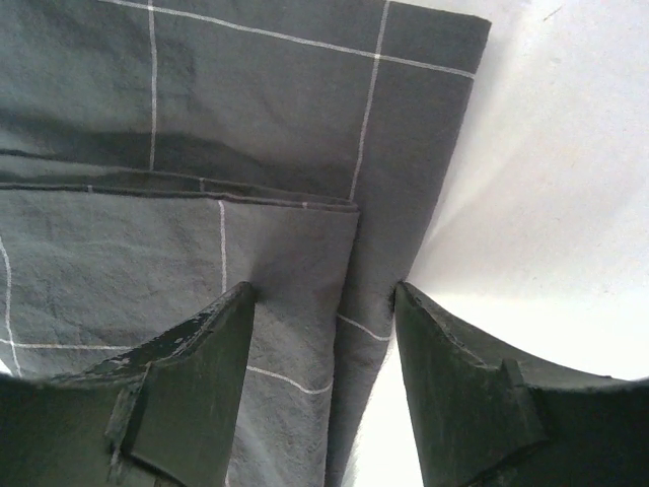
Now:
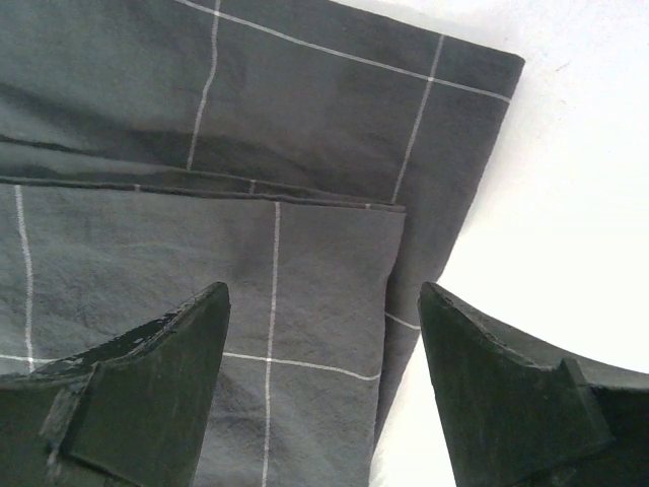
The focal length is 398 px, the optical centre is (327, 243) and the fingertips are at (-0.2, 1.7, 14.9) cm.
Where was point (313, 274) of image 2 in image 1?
[262, 276]
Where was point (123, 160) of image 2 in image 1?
[77, 163]
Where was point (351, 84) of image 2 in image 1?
[297, 70]
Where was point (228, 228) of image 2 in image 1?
[174, 227]
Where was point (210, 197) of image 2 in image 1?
[153, 196]
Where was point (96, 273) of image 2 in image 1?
[62, 268]
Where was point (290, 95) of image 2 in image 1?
[237, 87]
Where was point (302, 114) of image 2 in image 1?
[252, 106]
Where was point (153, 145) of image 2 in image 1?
[113, 146]
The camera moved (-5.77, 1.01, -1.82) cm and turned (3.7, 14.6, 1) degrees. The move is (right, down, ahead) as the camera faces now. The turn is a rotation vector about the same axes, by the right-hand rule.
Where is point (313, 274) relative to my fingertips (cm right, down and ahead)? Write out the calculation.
In image 1: (262, 276)
Lens distortion: small
Corrected for the turn = (262, 276) rotated by (-3.7, -14.6, -1) degrees = (151, 308)
Disparity in x = 151 - 313 = -162 px
Pixels from centre = 151 - 327 = -176 px
Depth = (focal length · move right - pixels from centre · move ahead) / disparity = (398 · (-5.77) - (-176) · (-1.82)) / (-162) = (-2296.46 - 320.32) / (-162) = -2616.78 / (-162) = 16.2 cm
Right of the camera = (x - centre x) · depth / focal length = (313 - 327) · 16.2 / 398 = -0.6 cm
Down from the camera = (y - centre y) · depth / focal length = (274 - 243) · 16.2 / 398 = 1.3 cm
Offset = (right, down, depth) - fingertips = (-0.6, 1.3, 16.2) - (-0.2, 1.7, 14.9) = (-0.4, -0.4, 1.3) cm
If I closed now, would that point be between the fingertips? maybe
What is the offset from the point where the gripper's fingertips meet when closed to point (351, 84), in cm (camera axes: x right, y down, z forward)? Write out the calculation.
In image 1: (297, 70)
Lens distortion: small
Corrected for the turn = (297, 70) rotated by (-3.7, -14.6, -1) degrees = (190, 93)
Disparity in x = 190 - 351 = -161 px
Pixels from centre = 190 - 327 = -137 px
Depth = (focal length · move right - pixels from centre · move ahead) / disparity = (398 · (-5.77) - (-137) · (-1.82)) / (-161) = (-2296.46 - 249.34) / (-161) = -2545.8 / (-161) = 15.8 cm
Right of the camera = (x - centre x) · depth / focal length = (351 - 327) · 15.8 / 398 = 1.0 cm
Down from the camera = (y - centre y) · depth / focal length = (84 - 243) · 15.8 / 398 = -6.3 cm
Offset = (right, down, depth) - fingertips = (1.0, -6.3, 15.8) - (-0.2, 1.7, 14.9) = (1.2, -8.0, 0.9) cm
If I closed now, would that point be between the fingertips? no
